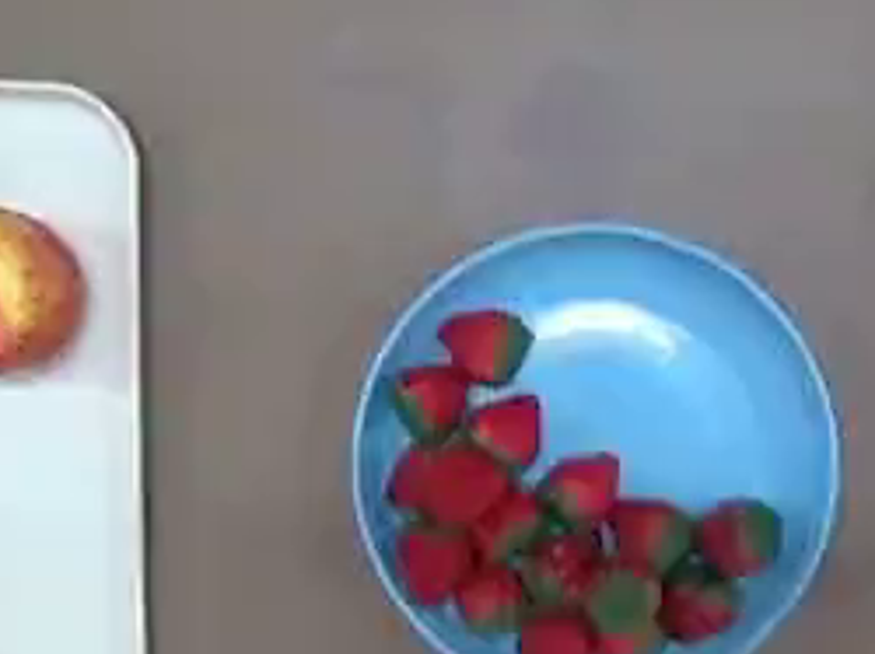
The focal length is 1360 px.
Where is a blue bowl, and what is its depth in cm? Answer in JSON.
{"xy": [666, 361], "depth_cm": 56.4}
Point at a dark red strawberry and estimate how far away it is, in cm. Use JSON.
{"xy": [432, 389], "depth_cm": 54.2}
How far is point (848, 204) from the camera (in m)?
0.556
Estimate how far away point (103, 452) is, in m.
0.579
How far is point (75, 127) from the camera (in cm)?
55.4
